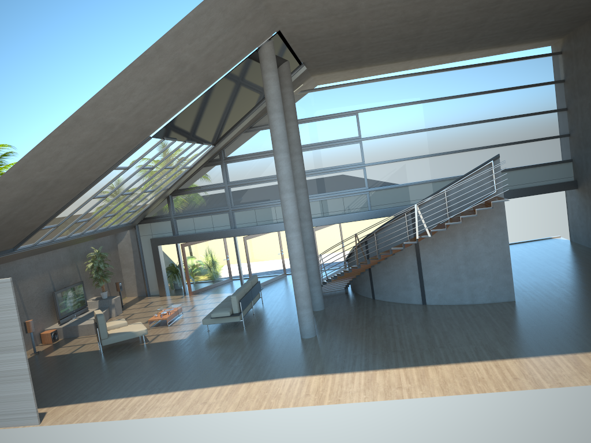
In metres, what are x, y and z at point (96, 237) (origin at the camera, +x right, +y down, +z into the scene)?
(-6.73, 0.56, 17.32)

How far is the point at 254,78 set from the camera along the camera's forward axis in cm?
1330

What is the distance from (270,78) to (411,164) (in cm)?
784

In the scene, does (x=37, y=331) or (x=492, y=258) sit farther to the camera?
(x=37, y=331)

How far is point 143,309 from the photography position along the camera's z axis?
58.8ft

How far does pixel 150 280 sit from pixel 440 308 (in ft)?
38.8

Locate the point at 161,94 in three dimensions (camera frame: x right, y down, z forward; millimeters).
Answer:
(-2699, -2571, 10341)

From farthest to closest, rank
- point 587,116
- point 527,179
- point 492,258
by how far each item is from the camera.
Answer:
point 527,179 > point 587,116 > point 492,258

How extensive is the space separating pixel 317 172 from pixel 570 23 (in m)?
8.90

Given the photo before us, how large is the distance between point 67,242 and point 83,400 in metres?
6.39

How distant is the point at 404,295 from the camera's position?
45.2ft

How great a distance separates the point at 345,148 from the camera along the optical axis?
701 inches

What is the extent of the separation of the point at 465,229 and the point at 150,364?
8.23 m

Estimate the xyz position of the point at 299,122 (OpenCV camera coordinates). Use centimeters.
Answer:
(13, -346, 1787)

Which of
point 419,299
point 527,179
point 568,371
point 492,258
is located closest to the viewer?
point 568,371

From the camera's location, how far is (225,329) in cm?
1386

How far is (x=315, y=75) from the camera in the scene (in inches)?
690

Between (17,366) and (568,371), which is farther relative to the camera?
(17,366)

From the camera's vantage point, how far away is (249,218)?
1860 cm

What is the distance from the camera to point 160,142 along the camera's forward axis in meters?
12.8

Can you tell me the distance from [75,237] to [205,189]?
196 inches

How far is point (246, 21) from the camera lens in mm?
9861
